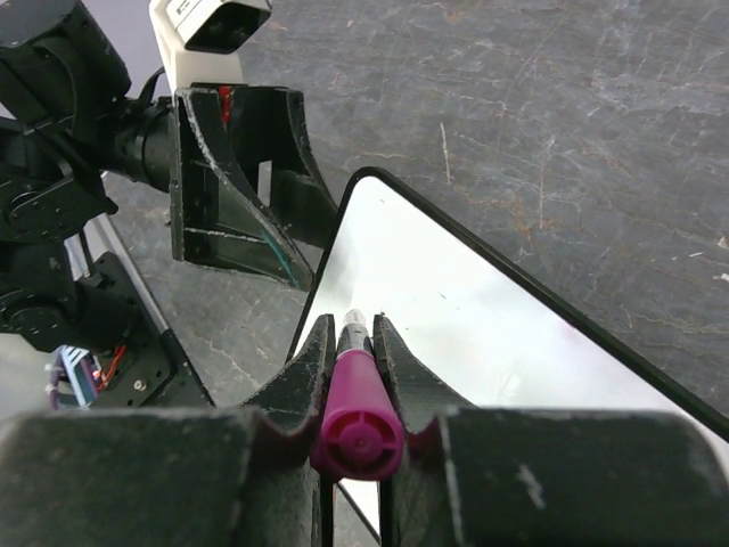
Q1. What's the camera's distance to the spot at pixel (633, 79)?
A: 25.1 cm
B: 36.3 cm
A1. B

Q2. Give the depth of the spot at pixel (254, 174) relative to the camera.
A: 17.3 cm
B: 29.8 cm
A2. B

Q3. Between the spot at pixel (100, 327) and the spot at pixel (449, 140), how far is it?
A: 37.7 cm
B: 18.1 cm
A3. A

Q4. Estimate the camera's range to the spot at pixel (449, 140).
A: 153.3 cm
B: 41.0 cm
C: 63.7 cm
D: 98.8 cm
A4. B

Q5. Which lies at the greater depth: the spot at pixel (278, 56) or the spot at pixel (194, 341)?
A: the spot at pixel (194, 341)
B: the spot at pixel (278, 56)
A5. B

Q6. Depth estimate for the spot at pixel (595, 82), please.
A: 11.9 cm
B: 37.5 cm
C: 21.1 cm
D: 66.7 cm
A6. B

